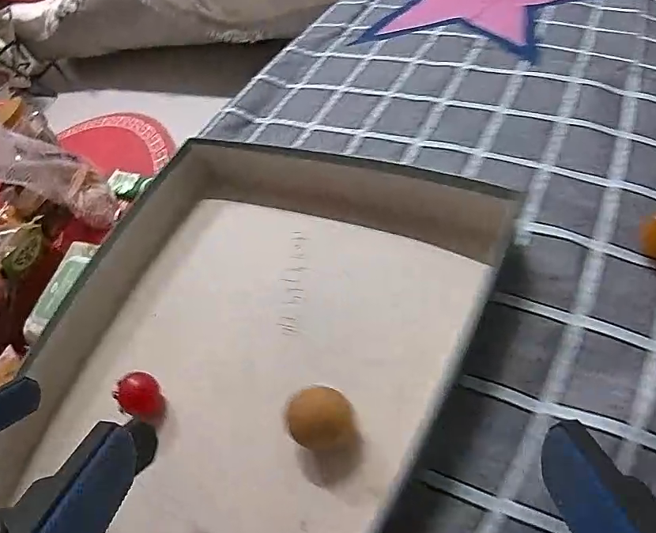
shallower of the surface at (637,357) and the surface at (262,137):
The surface at (637,357)
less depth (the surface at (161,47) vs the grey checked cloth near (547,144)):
The grey checked cloth near (547,144)
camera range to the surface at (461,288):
0.215 m
